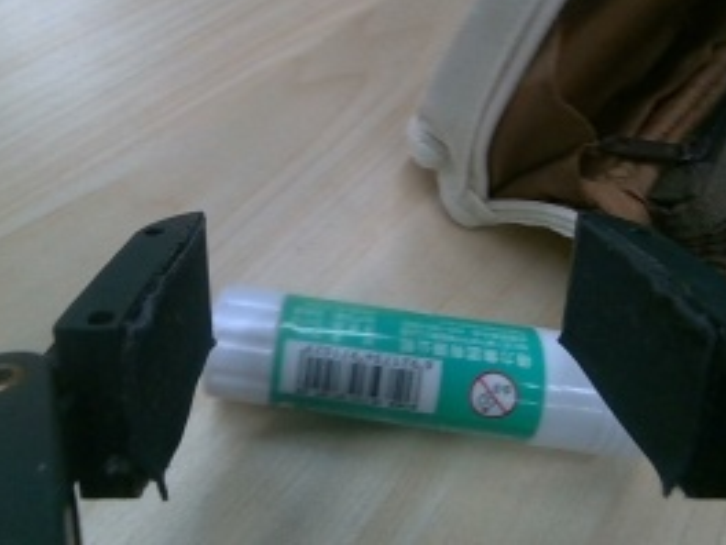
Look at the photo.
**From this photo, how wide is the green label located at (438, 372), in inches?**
I'd estimate 1.0 in.

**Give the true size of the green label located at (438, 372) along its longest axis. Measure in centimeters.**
It's 5.9 cm long.

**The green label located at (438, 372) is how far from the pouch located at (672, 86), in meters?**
It comes to 0.106 m.

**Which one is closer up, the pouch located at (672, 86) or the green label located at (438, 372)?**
It looks like the green label is nearer.

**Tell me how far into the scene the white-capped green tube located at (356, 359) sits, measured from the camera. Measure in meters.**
Roughly 0.130 m.

